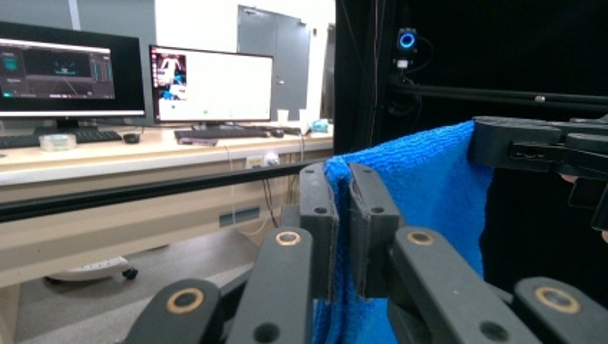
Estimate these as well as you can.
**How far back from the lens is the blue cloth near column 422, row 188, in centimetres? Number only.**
15.1

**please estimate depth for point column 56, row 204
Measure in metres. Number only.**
0.766

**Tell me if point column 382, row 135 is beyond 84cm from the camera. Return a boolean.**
True

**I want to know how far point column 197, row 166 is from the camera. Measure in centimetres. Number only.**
126.9

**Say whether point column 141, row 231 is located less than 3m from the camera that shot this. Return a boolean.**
True

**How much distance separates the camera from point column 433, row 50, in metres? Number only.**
1.232

